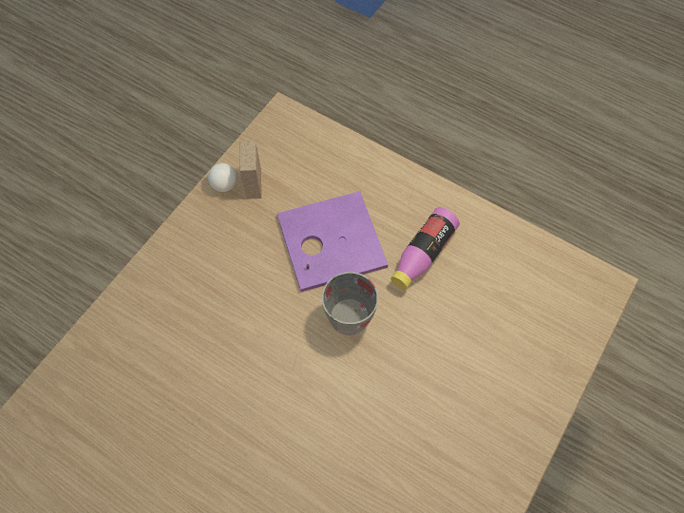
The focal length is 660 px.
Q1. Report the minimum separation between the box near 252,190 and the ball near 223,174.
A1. about 13 mm

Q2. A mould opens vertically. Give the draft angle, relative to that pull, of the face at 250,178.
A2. about 0°

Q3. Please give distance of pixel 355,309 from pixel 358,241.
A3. about 115 mm

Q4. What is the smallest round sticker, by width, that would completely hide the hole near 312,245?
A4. about 36 mm

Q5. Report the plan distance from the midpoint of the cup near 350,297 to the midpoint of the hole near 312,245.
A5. about 134 mm

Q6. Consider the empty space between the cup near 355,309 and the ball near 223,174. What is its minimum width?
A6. about 260 mm

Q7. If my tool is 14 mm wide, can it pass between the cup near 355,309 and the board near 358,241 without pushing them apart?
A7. yes

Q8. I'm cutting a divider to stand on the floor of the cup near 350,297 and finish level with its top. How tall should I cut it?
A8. about 74 mm

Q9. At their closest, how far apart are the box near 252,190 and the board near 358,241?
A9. about 45 mm

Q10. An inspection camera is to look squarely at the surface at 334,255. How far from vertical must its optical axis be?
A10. about 0°

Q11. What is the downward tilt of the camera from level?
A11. about 63°

